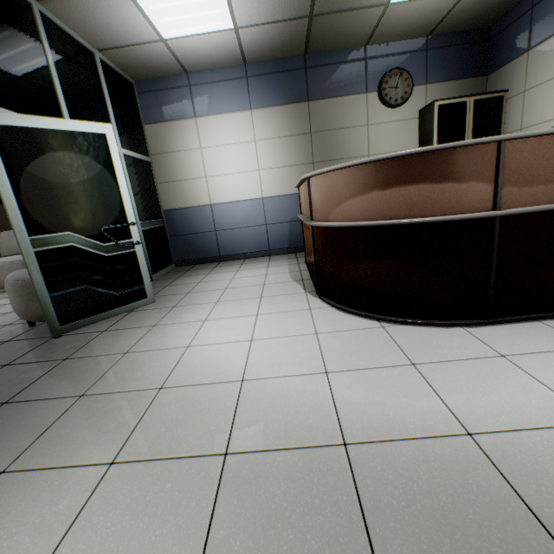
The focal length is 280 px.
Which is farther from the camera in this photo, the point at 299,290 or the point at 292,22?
the point at 292,22

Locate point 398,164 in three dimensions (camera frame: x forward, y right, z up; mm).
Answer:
(1818, 798, 736)

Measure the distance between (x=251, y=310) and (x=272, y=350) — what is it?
0.85 meters

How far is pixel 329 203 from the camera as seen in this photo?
231 centimetres

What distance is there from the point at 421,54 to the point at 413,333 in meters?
5.08

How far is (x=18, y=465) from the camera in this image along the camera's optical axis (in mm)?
1247

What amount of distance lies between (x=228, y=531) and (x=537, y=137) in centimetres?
245

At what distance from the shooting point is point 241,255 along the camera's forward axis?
18.1 feet

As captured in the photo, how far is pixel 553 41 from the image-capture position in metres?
3.52

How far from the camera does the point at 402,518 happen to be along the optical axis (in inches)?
34.0

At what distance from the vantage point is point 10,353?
96.3 inches

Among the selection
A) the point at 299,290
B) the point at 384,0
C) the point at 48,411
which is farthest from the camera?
the point at 384,0

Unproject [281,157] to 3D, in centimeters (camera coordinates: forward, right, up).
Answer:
(504, 9, 218)

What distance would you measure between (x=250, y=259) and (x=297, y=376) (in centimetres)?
395

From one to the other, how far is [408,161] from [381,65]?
4094 millimetres

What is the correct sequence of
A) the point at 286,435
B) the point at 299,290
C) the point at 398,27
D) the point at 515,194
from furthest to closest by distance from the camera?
the point at 398,27 > the point at 299,290 > the point at 515,194 > the point at 286,435

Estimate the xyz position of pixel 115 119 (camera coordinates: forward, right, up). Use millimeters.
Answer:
(4105, -2393, 2329)

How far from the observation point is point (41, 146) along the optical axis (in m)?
2.48

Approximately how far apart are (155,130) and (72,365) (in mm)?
4421

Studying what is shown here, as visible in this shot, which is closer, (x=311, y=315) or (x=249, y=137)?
(x=311, y=315)

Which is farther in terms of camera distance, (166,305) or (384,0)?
(384,0)

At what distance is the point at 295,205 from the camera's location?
5.25 m

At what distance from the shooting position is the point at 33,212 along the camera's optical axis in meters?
2.48
